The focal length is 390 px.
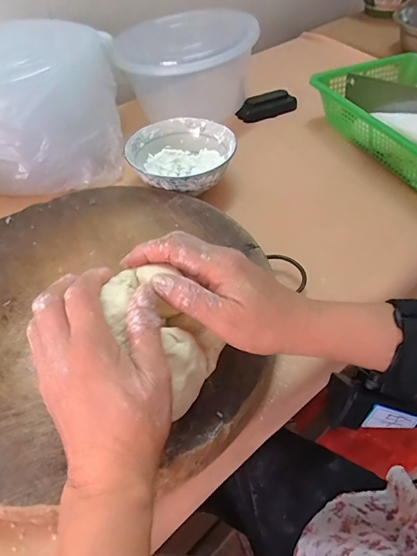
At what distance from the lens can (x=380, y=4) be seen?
0.943 metres

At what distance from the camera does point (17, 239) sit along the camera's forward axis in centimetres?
43.7

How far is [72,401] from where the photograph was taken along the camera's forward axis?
0.215 m

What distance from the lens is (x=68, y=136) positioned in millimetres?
520

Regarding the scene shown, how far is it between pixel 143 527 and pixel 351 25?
3.352ft

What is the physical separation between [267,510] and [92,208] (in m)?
0.425

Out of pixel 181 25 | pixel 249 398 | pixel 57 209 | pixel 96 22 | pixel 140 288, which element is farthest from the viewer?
pixel 96 22

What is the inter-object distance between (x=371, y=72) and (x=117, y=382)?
696 millimetres

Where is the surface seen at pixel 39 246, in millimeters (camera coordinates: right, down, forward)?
(-187, -35, 428)

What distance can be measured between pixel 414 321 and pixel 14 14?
851mm

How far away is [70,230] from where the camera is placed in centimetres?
44.5

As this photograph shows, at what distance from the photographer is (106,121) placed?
555mm

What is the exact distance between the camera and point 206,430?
29.3 cm

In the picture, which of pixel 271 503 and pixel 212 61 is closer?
pixel 271 503

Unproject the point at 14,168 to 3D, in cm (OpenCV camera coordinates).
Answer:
(-25.5, -14.4, 51.0)

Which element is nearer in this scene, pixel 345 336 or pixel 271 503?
pixel 345 336

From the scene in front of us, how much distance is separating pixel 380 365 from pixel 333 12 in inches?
55.39

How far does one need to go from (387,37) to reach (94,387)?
3.220 ft

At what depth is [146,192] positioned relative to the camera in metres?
0.489

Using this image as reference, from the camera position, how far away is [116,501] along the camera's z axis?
0.638 feet

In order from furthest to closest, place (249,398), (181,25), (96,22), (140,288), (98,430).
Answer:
(96,22)
(181,25)
(249,398)
(140,288)
(98,430)

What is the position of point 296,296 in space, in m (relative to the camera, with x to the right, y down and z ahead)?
(0.061, 0.013, 0.269)

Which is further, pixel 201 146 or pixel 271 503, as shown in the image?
pixel 201 146
